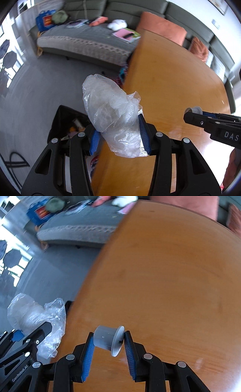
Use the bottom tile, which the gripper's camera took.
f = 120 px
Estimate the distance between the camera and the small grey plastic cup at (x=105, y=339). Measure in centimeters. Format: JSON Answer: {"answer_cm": 10.2}
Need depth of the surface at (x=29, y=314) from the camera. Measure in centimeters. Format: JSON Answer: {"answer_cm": 11.5}
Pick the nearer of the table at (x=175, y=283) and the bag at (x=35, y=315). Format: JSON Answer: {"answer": "bag"}
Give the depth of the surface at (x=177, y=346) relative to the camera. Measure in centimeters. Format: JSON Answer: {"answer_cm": 15.9}
